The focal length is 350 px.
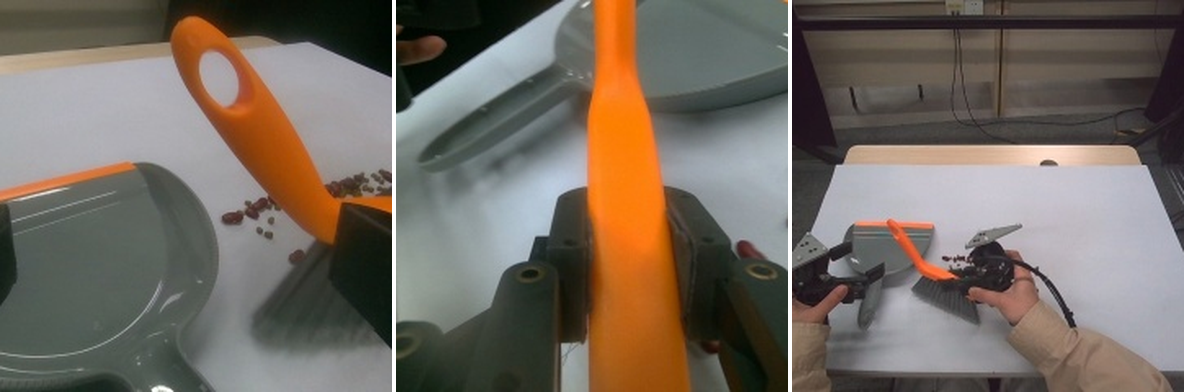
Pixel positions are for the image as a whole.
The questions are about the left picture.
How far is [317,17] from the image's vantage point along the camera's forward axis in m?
1.057

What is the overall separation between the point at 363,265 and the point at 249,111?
73mm

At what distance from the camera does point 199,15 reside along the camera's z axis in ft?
4.865

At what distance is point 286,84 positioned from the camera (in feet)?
1.655

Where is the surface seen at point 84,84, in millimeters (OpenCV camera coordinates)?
(-122, -122, 370)

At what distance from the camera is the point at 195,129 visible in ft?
1.144

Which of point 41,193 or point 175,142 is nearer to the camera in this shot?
point 41,193

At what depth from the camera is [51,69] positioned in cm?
38.1

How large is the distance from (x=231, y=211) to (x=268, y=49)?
446 mm

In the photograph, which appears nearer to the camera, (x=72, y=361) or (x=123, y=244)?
(x=72, y=361)

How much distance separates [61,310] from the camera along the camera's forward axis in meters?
0.171

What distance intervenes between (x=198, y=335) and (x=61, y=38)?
1570mm

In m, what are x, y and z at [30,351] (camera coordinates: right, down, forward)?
(-0.076, 0.072, 0.151)

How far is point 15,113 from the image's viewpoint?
0.296 m

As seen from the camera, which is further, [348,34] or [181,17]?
[181,17]

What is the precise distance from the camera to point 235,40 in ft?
2.284

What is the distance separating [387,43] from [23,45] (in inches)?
49.37

